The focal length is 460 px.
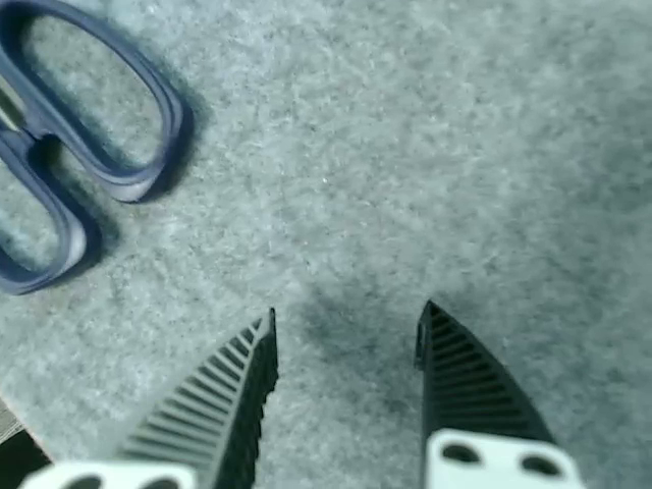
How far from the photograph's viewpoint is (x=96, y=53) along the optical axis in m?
0.128

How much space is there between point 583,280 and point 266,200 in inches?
3.34

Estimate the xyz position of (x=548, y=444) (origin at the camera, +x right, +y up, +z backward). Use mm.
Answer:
(37, -32, -75)

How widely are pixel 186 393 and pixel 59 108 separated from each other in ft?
0.280

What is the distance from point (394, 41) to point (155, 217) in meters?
0.080

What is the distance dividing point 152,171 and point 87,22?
0.044 meters

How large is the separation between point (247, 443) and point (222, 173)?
2.76 inches

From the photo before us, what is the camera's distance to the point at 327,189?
0.123 metres

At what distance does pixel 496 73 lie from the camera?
11.5 centimetres

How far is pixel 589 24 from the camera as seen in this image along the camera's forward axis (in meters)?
0.111

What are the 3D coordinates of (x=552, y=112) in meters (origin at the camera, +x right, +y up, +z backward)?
(0.057, 0.033, -0.114)

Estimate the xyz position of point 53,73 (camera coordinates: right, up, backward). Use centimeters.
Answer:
(-7.6, 4.9, -13.0)

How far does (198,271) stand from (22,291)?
0.157 ft

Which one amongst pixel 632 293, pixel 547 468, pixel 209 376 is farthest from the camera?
pixel 632 293

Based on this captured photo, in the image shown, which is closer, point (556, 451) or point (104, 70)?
point (556, 451)

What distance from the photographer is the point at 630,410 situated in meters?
0.119

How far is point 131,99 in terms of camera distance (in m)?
0.127

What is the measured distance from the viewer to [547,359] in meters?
0.120

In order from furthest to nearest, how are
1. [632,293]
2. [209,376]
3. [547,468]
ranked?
[632,293] → [209,376] → [547,468]

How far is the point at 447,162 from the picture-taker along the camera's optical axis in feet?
0.389

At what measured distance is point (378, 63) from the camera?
11.8cm

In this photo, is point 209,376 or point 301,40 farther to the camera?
point 301,40

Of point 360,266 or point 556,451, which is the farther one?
point 360,266
